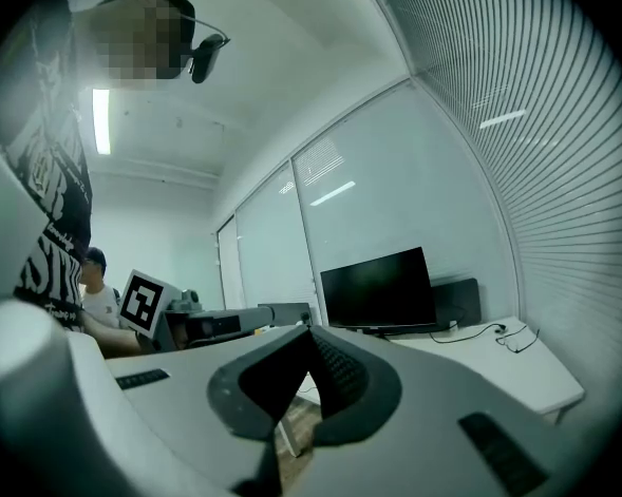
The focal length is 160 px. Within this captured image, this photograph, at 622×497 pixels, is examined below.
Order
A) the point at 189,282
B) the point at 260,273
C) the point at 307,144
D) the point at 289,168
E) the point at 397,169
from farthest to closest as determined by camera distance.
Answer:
1. the point at 189,282
2. the point at 260,273
3. the point at 289,168
4. the point at 307,144
5. the point at 397,169

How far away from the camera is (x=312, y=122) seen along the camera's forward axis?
4.228 ft

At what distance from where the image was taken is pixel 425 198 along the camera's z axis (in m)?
0.767

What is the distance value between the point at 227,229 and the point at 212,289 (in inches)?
45.64

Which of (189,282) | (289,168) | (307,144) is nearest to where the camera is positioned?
(307,144)

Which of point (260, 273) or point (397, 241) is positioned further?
point (260, 273)

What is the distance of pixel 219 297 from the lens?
2.642 metres

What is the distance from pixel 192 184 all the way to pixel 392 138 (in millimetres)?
3581

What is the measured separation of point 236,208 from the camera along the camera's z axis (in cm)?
220.3

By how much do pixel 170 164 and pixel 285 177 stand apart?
8.844 ft

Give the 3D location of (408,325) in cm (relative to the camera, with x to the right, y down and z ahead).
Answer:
(46.2, 36.4, 64.7)

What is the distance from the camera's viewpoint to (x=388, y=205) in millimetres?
907

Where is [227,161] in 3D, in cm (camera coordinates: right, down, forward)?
(-159.4, -167.0, 263.0)

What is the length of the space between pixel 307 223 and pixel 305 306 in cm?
69.5

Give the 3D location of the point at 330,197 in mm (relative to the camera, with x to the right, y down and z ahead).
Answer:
(146, -388, 1183)

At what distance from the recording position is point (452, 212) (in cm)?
67.4

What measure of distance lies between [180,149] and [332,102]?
271.0cm

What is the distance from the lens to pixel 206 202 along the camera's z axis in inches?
117.06

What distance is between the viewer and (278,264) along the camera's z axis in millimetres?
1554

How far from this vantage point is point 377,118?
2.984 ft

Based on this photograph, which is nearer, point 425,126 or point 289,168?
point 425,126

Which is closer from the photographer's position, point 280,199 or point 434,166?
point 434,166

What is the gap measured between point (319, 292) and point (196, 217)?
9.755ft
